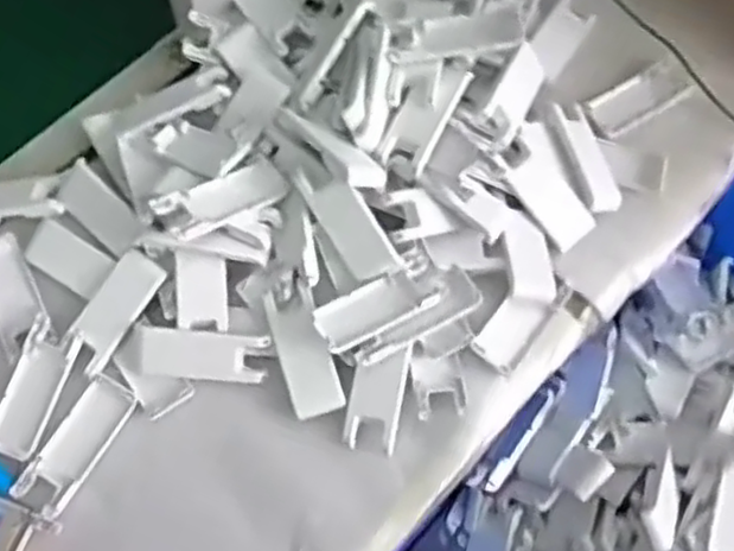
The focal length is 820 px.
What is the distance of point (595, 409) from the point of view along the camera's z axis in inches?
27.30

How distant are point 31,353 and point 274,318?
186mm

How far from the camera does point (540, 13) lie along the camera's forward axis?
0.726 m

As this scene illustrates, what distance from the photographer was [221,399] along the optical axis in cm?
61.6

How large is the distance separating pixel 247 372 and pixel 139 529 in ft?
0.444

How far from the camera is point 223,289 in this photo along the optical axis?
623 mm

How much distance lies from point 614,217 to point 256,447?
340 millimetres

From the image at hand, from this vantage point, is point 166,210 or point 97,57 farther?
point 97,57

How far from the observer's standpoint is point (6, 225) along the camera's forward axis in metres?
0.649

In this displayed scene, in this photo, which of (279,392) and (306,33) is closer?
(279,392)

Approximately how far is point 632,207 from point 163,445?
0.418 meters

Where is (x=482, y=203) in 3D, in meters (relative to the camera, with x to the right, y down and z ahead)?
(0.090, -0.056, 0.646)

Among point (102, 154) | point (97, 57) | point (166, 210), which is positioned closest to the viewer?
point (166, 210)

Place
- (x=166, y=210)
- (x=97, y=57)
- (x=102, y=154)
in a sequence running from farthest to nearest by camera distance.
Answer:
(x=97, y=57) > (x=102, y=154) > (x=166, y=210)

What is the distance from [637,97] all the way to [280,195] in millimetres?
323

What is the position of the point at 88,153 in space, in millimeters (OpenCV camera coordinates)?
(-236, -103, 687)

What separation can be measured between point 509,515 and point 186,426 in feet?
0.941

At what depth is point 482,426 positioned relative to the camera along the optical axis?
2.034 ft

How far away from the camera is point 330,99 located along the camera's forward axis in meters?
0.653

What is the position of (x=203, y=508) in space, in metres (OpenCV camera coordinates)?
(-0.119, 0.170, 0.593)

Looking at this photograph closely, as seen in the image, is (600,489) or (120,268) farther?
(600,489)

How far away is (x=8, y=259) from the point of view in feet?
2.097

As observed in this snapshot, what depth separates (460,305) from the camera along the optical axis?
1.991 feet
